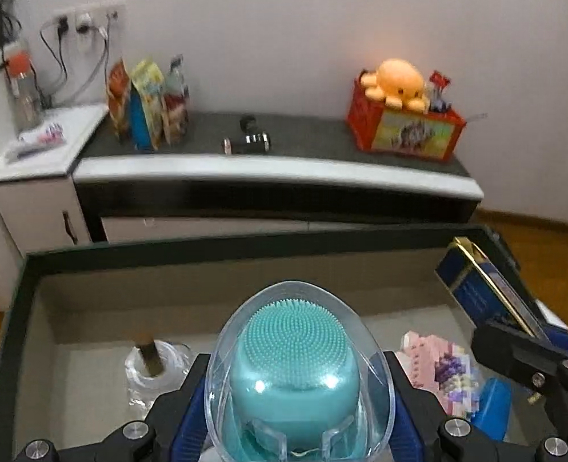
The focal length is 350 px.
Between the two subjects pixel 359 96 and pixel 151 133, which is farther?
pixel 359 96

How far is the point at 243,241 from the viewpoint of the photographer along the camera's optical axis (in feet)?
0.581

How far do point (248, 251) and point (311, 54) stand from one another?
1.002 metres

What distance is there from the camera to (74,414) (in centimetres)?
14.5

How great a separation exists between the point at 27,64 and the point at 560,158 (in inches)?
85.98

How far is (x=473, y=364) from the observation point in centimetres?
18.3

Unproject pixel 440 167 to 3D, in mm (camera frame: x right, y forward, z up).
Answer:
(491, 1025, 211)

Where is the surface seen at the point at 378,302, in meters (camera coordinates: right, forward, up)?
(0.060, 0.215, -0.045)

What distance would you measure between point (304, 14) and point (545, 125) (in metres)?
1.117

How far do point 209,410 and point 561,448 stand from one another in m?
0.094

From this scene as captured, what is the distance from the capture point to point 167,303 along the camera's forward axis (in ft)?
0.605

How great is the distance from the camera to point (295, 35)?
95.8 cm

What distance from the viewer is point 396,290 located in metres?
0.215

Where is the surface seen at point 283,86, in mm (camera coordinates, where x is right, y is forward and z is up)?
(-5, 1070, 466)

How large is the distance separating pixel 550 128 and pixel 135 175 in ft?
5.313

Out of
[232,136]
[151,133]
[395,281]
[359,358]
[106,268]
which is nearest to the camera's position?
[359,358]

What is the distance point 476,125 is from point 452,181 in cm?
43.0

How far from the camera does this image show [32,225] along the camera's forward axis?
85.9cm

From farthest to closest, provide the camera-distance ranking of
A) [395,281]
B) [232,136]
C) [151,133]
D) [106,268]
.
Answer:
[232,136]
[151,133]
[395,281]
[106,268]

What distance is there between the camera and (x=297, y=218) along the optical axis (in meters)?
0.958

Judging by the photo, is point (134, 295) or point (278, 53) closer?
point (134, 295)

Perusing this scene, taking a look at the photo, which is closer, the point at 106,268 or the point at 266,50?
the point at 106,268

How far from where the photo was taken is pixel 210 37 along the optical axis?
0.932 m
